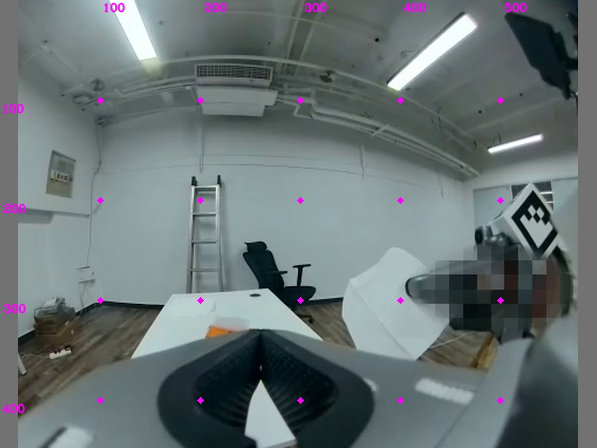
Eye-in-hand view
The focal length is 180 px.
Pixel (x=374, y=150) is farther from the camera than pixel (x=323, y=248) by 0.48m.
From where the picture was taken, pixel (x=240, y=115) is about 2.24m away.
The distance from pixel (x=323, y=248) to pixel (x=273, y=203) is 0.91m.
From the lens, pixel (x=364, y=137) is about 2.91m away.
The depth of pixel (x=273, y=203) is 2.30m.
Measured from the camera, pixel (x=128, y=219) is 1.60m away.
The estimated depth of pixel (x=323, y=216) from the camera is 2.51m.
